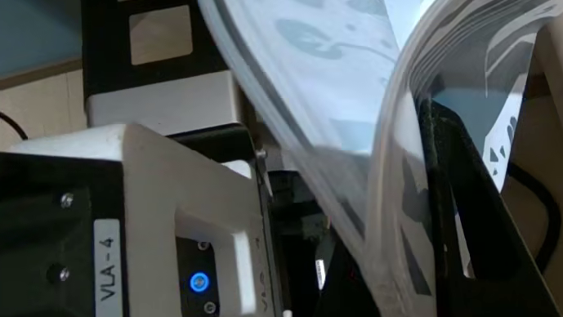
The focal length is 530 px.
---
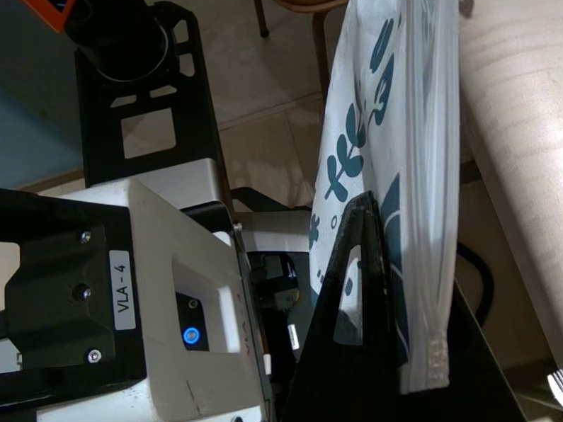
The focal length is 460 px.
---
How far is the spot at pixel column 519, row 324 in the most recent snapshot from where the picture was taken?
92.0 cm
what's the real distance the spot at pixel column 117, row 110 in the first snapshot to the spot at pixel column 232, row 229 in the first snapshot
18.9 cm
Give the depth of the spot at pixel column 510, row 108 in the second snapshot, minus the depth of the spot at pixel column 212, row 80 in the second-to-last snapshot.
-21.6 cm
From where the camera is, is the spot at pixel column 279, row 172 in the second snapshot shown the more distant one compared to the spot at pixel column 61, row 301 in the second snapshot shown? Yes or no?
yes
